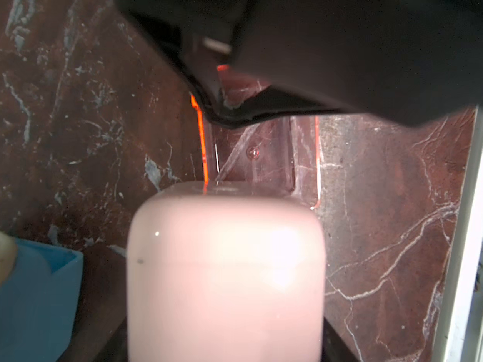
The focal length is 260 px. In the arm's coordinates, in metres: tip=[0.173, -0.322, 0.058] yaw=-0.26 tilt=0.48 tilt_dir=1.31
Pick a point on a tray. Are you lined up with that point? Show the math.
Tray: pixel (262, 153)
Going straight down, the gripper lands at: (223, 311)
Gap right in the image ~ 0.022 m
Gap up in the image ~ 0.058 m
Image right, in the arm's axes = (cos(yaw), sin(yaw)) = (cos(-0.26), sin(-0.26)) = (0.966, -0.257)
Image up, in the arm's axes = (-sin(yaw), cos(yaw)) = (0.257, 0.966)
Move = gap right * image right + gap up * image up = 0.022 * (0.966, -0.257) + 0.058 * (0.257, 0.966) = (0.036, 0.050) m
Target = tip + move = (0.173, -0.322) + (0.036, 0.050) = (0.209, -0.272) m
Distance to move = sqrt(0.036**2 + 0.050**2) = 0.062 m
Lined up (within 0.02 m)? 0.062 >= 0.02, so no
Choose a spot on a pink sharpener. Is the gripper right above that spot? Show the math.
Pink sharpener: pixel (225, 276)
Going straight down, the gripper lands at: (223, 311)
Gap right in the image ~ 0.001 m
Gap up in the image ~ 0.026 m
Image right, in the arm's axes = (cos(yaw), sin(yaw)) = (cos(-0.26), sin(-0.26)) = (0.966, -0.257)
Image up, in the arm's axes = (-sin(yaw), cos(yaw)) = (0.257, 0.966)
Move = gap right * image right + gap up * image up = 0.001 * (0.966, -0.257) + 0.026 * (0.257, 0.966) = (0.008, 0.025) m
Target = tip + move = (0.173, -0.322) + (0.008, 0.025) = (0.181, -0.297) m
Distance to move = sqrt(0.008**2 + 0.025**2) = 0.026 m
Lined up (within 0.02 m)? 0.026 >= 0.02, so no
